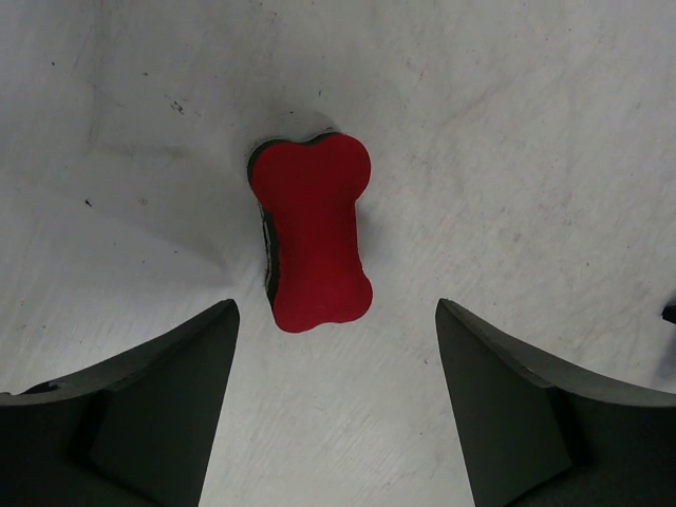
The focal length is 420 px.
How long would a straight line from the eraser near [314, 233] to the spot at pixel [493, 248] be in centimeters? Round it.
Approx. 9 cm

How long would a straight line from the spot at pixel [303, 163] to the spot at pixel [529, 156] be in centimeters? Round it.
Approx. 10 cm

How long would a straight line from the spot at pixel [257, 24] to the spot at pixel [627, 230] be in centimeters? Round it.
Approx. 20 cm

